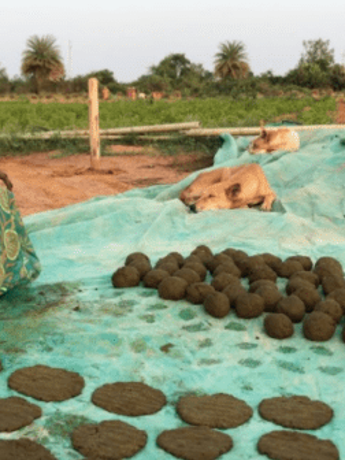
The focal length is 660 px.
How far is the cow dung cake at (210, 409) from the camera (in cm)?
208.2
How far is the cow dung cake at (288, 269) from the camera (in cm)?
331.2
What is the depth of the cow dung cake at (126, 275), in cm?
326.0
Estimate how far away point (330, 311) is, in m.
2.717
